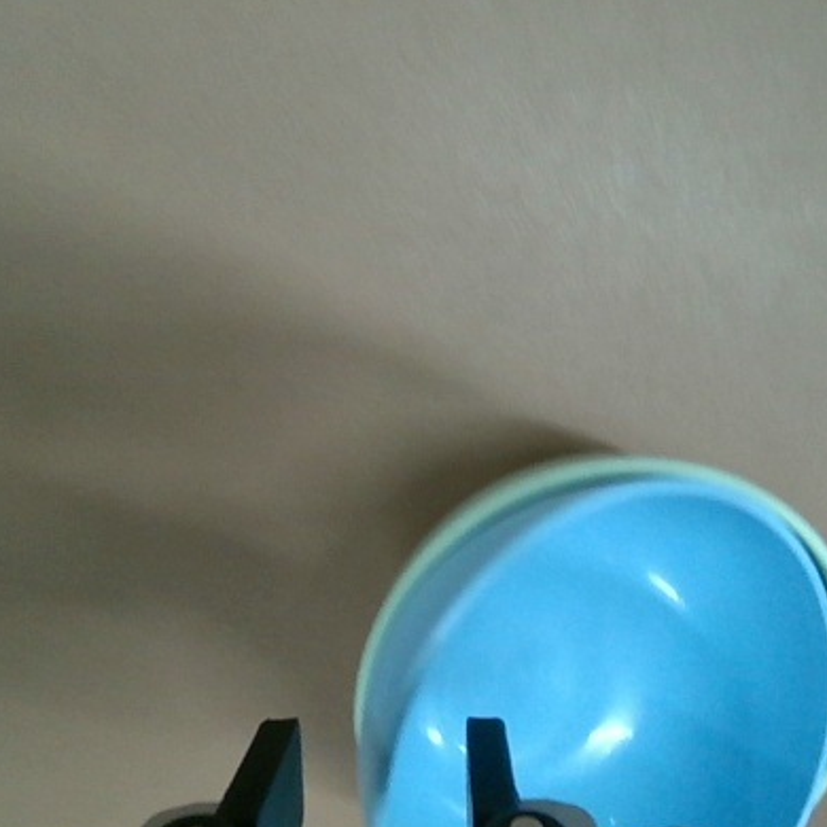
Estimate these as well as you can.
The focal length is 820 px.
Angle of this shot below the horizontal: 77°
